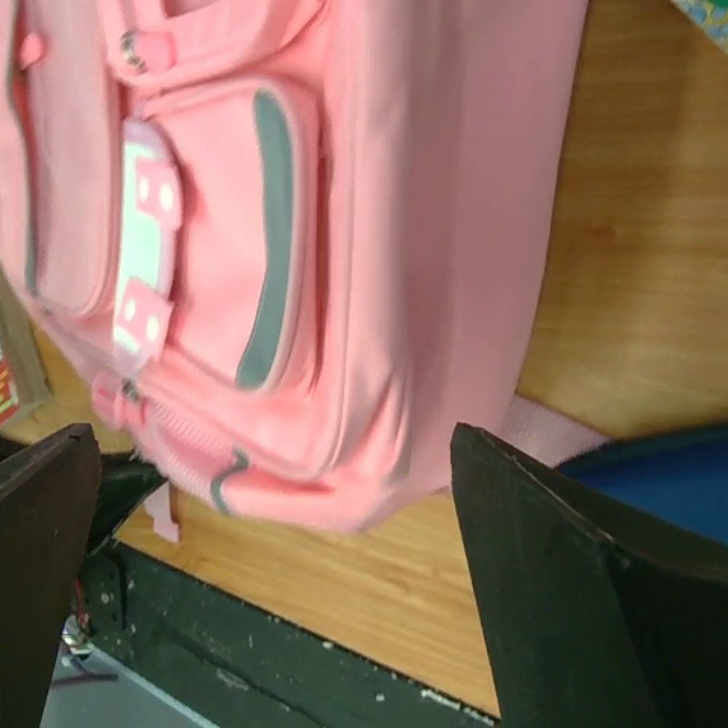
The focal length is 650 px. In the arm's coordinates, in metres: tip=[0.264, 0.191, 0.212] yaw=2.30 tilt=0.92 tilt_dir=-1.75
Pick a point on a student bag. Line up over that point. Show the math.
Student bag: at (244, 228)
Going straight down, the gripper lands at: (460, 358)
Offset right in the image ≈ -0.074 m
Offset up in the image ≈ 0.048 m
Image right, in the arm's axes = (cos(yaw), sin(yaw)) = (cos(2.30), sin(2.30)) = (-0.666, 0.746)
Image up, in the arm's axes = (-sin(yaw), cos(yaw)) = (-0.746, -0.666)
Move = offset right × image right + offset up × image up = -0.074 × (-0.666, 0.746) + 0.048 × (-0.746, -0.666) = (0.013, -0.087) m
Target = tip + move = (0.264, 0.191) + (0.013, -0.087) = (0.277, 0.104) m
Length of the move = √(0.013² + (-0.087)²) = 0.088 m
Lined up already (within 0.02 m)? 0.088 ≥ 0.02, so no
